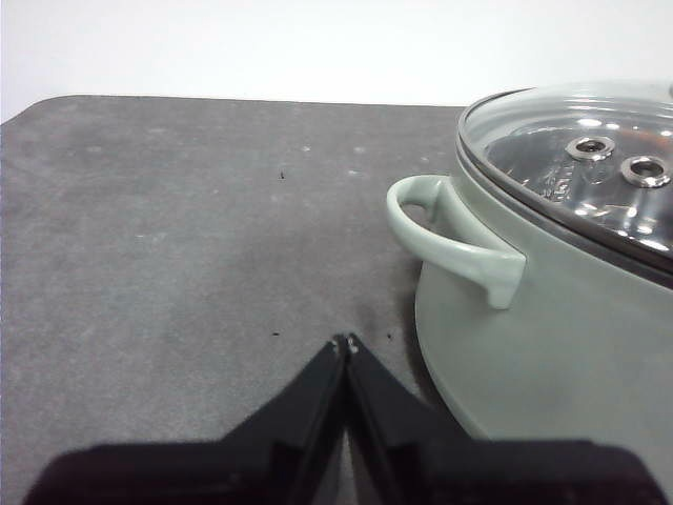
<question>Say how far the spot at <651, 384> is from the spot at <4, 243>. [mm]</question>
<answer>Approximately 438 mm</answer>
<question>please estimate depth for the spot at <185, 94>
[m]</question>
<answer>Approximately 0.724 m</answer>
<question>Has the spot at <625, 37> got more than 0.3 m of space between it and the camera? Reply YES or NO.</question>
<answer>YES</answer>
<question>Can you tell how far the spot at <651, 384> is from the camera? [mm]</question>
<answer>Approximately 157 mm</answer>
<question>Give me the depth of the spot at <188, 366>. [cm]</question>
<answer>Approximately 28.6 cm</answer>
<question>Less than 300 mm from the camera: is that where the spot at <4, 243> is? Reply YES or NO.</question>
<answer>NO</answer>
